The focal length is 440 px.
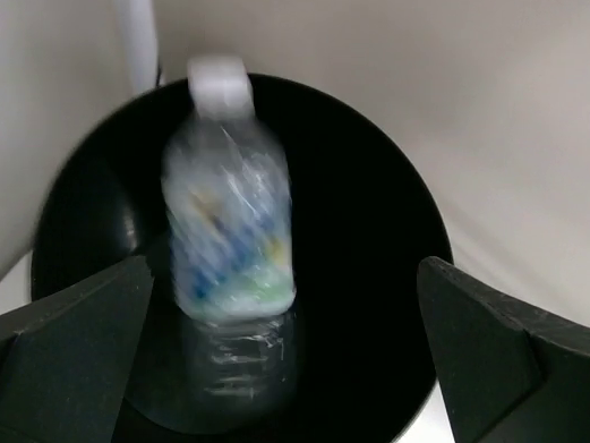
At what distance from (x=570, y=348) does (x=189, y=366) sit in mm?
378

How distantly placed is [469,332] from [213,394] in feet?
1.123

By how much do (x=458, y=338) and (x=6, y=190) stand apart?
1.325 ft

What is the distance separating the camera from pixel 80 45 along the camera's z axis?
37.0cm

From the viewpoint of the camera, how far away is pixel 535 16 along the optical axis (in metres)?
0.241

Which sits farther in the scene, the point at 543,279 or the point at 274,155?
the point at 543,279

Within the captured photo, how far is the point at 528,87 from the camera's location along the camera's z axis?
27.5cm

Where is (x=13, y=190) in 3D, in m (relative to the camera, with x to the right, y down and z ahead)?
(-0.251, -0.027, 0.394)

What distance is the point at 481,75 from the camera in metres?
0.284

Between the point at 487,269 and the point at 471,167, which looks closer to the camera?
the point at 471,167

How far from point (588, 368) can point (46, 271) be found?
0.208 m

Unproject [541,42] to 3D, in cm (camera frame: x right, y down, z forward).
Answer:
(14.2, -10.3, 25.0)

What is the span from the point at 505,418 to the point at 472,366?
0.017m

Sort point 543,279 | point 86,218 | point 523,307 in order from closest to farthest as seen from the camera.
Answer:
point 523,307 → point 86,218 → point 543,279

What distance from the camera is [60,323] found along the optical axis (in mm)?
96

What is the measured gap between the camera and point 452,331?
0.116m

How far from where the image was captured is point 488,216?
38.4 centimetres

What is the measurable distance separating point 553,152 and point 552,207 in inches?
2.27

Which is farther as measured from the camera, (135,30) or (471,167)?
(135,30)

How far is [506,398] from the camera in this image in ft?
0.280

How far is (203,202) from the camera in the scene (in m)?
0.269

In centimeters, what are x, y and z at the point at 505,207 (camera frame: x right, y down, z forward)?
(17.6, -1.1, 36.5)

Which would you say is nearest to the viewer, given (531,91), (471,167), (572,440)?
(572,440)
